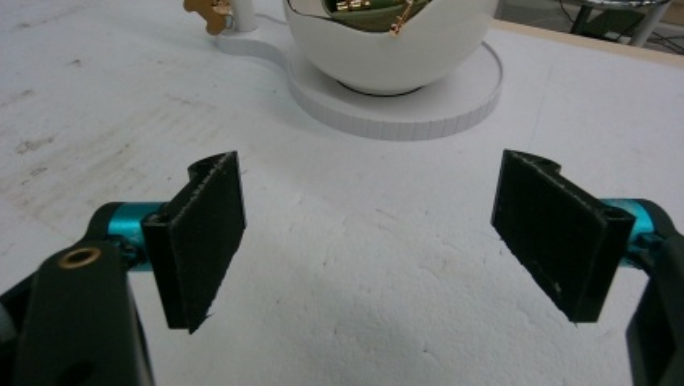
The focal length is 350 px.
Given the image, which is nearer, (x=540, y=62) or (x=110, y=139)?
(x=110, y=139)

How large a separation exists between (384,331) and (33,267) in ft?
0.548

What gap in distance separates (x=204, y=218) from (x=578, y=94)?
0.967 ft

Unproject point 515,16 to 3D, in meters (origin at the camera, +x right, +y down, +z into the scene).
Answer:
(0.922, -0.940, 1.861)

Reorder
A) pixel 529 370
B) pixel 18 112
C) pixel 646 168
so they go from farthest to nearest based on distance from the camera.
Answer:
pixel 18 112 → pixel 646 168 → pixel 529 370

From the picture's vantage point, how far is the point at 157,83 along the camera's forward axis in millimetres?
277

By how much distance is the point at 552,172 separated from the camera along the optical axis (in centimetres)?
9.2

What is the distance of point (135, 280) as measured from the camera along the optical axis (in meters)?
0.161

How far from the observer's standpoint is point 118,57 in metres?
0.309

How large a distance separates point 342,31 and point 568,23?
2142 millimetres

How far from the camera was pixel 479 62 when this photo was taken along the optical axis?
0.276 metres

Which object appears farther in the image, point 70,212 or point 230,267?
point 70,212

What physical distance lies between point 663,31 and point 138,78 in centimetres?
260.3

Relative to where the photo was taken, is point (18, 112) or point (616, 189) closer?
point (616, 189)

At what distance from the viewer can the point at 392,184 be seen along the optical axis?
0.663ft

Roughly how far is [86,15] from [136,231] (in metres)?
0.424

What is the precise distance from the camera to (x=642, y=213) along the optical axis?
81 mm

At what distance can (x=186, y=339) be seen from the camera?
0.468 feet

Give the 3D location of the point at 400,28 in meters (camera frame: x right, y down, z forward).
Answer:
(0.030, -0.084, 0.179)

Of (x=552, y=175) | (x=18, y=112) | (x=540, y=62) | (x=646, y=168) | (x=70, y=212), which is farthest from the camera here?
(x=540, y=62)

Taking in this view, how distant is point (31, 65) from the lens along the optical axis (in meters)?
0.300

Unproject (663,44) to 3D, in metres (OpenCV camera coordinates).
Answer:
(1.642, -0.760, 1.792)
